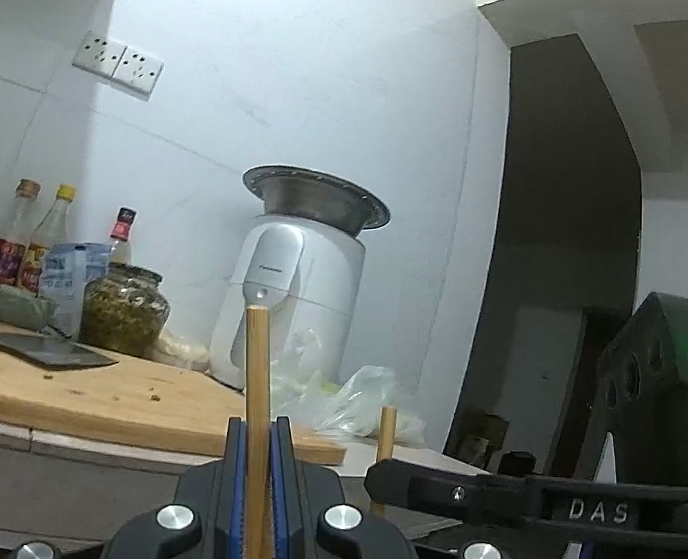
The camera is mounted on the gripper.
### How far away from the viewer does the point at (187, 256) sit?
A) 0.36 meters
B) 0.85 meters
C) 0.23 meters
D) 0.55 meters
B

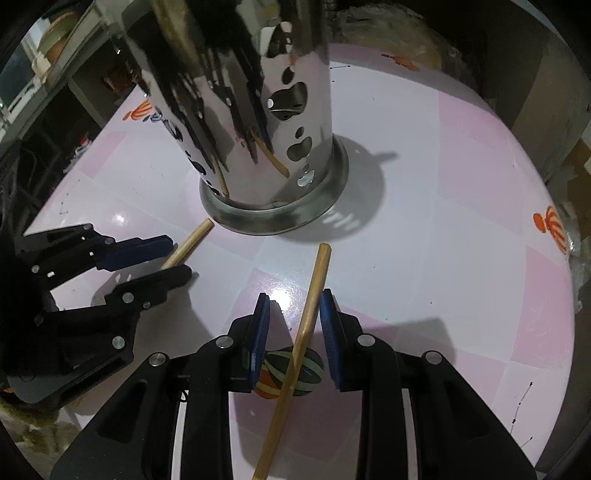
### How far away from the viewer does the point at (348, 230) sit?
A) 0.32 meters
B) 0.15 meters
B

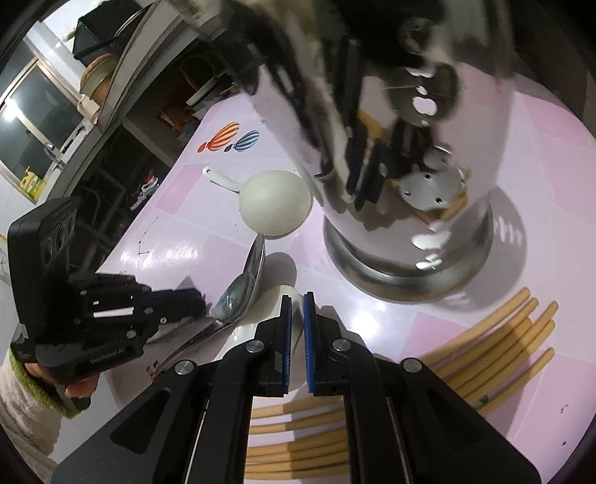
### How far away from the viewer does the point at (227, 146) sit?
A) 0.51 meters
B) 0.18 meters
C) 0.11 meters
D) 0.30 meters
D

